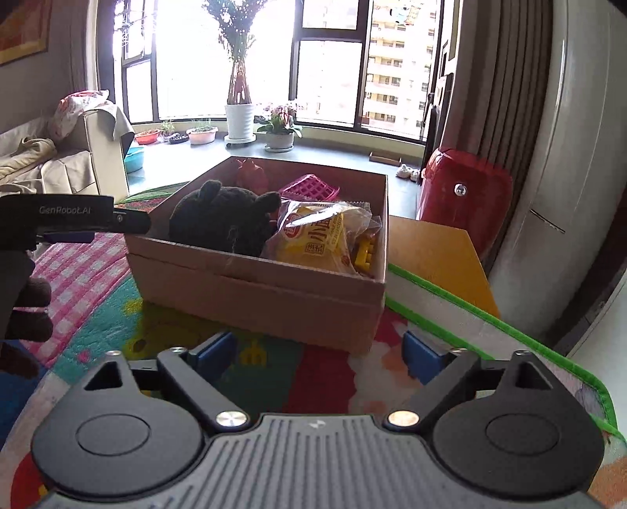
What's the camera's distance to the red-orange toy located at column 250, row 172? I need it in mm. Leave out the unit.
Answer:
318
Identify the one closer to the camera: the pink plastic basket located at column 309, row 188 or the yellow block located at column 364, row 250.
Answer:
yellow block
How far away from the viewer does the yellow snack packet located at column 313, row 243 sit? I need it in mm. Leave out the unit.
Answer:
200
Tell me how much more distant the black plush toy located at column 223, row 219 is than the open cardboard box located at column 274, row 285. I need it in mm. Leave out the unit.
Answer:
30
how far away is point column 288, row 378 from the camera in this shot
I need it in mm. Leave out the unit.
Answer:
186
